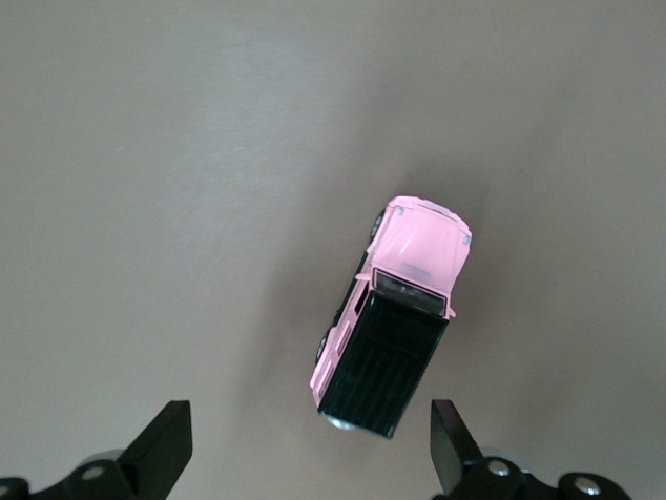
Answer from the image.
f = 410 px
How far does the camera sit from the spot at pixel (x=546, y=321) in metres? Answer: about 0.251m
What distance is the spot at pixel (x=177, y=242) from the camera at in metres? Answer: about 0.238m
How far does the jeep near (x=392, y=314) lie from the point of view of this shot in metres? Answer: about 0.198m
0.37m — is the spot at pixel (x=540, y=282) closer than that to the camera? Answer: yep
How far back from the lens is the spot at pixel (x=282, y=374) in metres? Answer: about 0.253m
